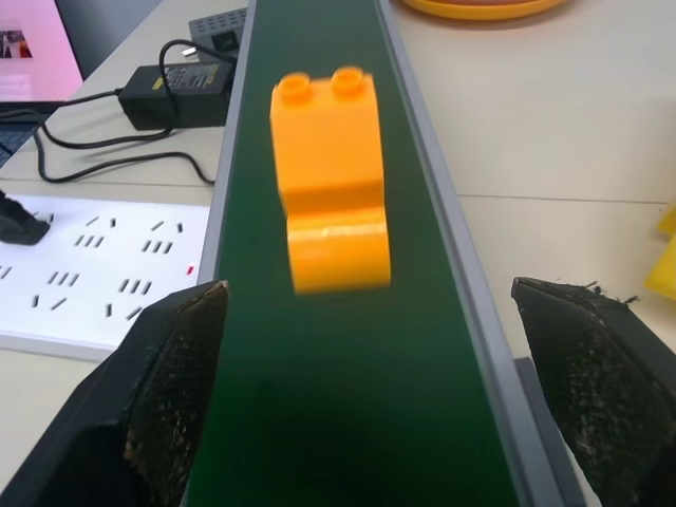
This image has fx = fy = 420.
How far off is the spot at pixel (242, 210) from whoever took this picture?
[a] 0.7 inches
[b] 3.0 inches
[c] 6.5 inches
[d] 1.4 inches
c
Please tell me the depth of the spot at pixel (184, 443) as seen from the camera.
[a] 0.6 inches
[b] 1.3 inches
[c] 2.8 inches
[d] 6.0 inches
c
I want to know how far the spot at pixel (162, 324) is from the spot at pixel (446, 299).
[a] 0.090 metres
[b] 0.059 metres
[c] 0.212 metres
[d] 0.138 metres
a
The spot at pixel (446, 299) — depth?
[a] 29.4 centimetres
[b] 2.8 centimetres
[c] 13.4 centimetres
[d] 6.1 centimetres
c
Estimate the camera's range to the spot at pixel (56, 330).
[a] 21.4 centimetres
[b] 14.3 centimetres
a
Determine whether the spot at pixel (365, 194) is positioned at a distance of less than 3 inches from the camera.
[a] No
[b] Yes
a
